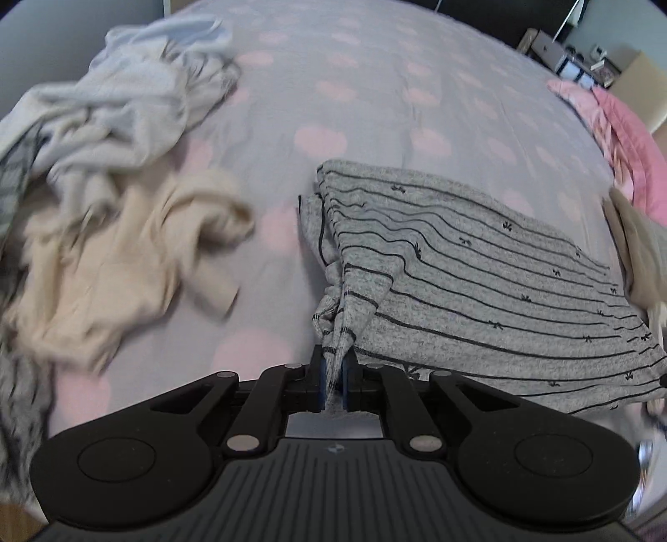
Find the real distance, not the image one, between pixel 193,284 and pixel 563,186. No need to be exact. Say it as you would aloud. Sixty-nine centimetres
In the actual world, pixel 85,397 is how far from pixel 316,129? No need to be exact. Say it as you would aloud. Forty-three centimetres
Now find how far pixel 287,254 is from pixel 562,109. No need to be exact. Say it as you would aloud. One hundred twelve centimetres
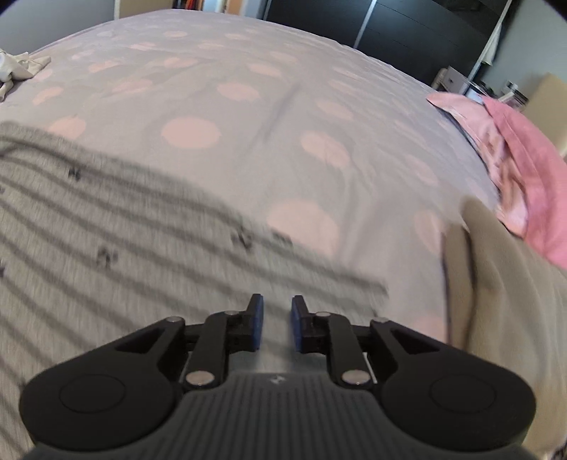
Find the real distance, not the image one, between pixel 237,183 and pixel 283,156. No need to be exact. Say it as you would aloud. Eight centimetres
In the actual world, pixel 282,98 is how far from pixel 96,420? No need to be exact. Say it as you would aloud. Forty-six centimetres
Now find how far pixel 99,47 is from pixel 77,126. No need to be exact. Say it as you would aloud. Forty-six centimetres
